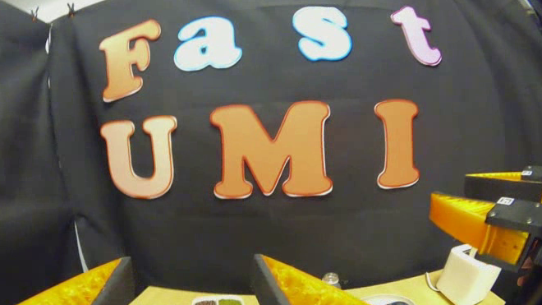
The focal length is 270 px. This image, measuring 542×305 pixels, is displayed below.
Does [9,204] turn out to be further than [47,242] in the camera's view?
No

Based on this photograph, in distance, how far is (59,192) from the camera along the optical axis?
0.814m

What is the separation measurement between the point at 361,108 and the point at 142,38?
812 mm

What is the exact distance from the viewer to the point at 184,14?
797mm

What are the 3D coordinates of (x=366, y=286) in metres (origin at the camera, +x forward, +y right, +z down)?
(0.720, 0.349, 0.476)

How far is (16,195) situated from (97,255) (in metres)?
0.463

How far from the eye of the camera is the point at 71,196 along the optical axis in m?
0.838

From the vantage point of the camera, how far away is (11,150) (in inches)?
22.68

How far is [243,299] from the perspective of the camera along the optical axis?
68.2 centimetres

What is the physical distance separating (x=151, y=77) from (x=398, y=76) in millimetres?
834

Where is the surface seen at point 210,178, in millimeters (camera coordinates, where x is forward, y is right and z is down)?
(787, -184, 93)

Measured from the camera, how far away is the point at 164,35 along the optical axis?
0.805m

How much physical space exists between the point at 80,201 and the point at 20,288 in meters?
0.505

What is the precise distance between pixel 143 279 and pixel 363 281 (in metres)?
0.802

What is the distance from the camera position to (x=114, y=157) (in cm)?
82.1

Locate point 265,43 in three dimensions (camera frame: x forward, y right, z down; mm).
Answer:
(779, 3, -394)

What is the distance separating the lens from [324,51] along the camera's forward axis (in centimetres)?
76.2

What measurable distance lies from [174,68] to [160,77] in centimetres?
6.2

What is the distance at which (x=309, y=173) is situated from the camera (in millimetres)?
758
